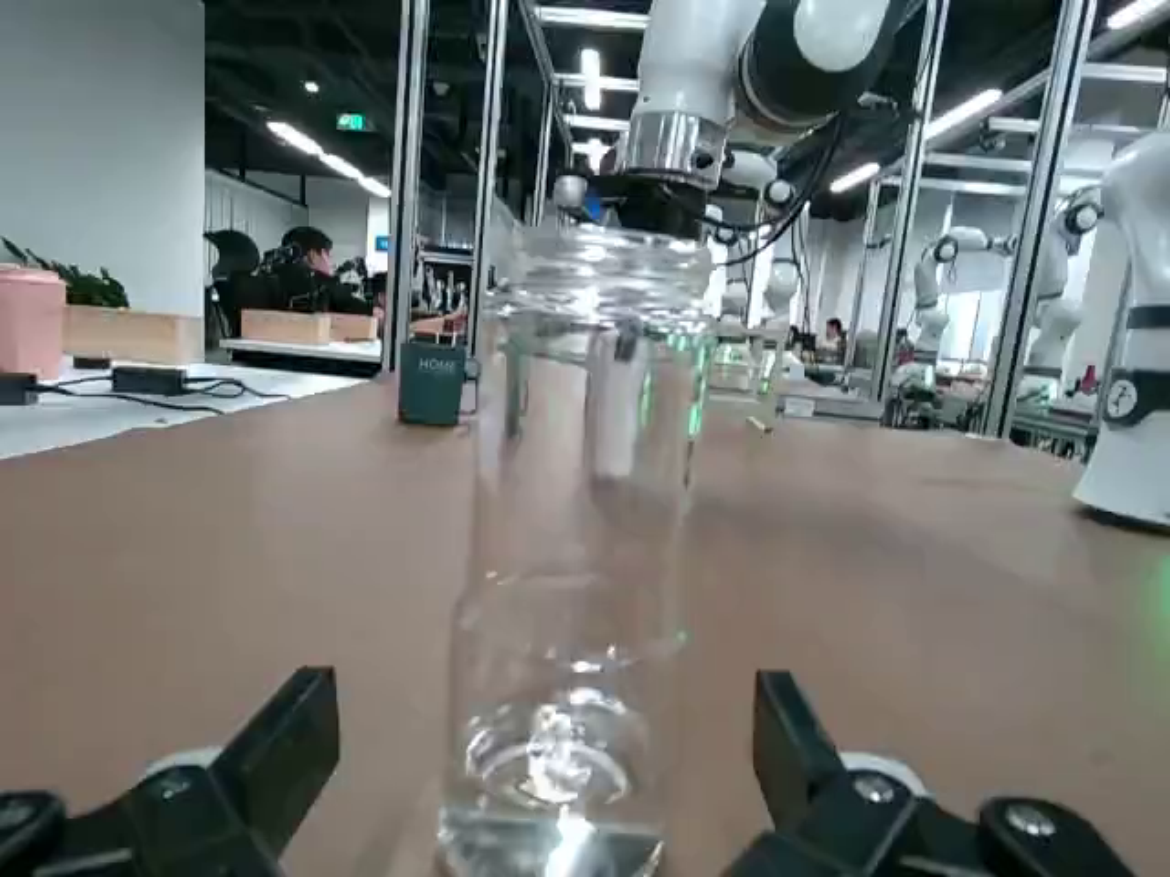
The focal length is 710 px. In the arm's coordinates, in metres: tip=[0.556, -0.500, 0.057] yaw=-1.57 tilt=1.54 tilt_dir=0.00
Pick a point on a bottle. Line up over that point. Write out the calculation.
Bottle: pixel (576, 583)
Where the gripper would land: (538, 840)
Error right in the picture ≈ 0.003 m
Error up in the picture ≈ 0.016 m
Picture right, in the arm's axes = (cos(yaw), sin(yaw)) = (cos(-1.57), sin(-1.57)) = (0.001, -1.000)
Picture up, in the arm's axes = (-sin(yaw), cos(yaw)) = (1.000, 0.001)
Move = error right × picture right + error up × picture up = 0.003 × (0.001, -1.000) + 0.016 × (1.000, 0.001) = (0.016, -0.003) m
New position = tip + move = (0.556, -0.500) + (0.016, -0.003) = (0.572, -0.503) m
Length of the move = √(0.016² + (-0.003)²) = 0.016 m
Already lined up (within 0.02 m)? 0.016 < 0.02, so yes
